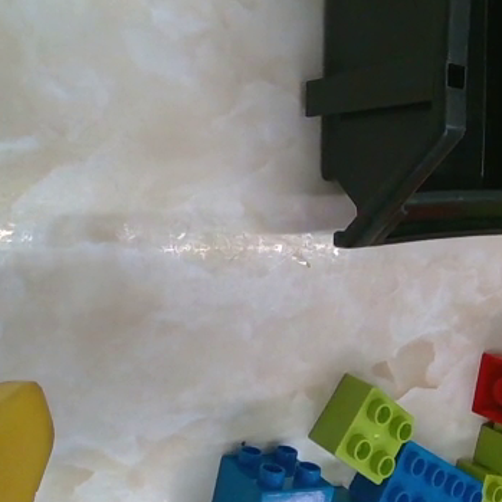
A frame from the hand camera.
> With x increasing toward the image's left edge, which of the longer blue lego at x=271, y=499 or the square lime-green brick at x=363, y=427 has the smaller x? Format: JSON
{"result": "the square lime-green brick"}
> Is it accurate to tell a viewer of this photo that the square lime-green brick at x=363, y=427 sits on the right side of the longer blue lego at x=271, y=499? Format: JSON
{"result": "yes"}
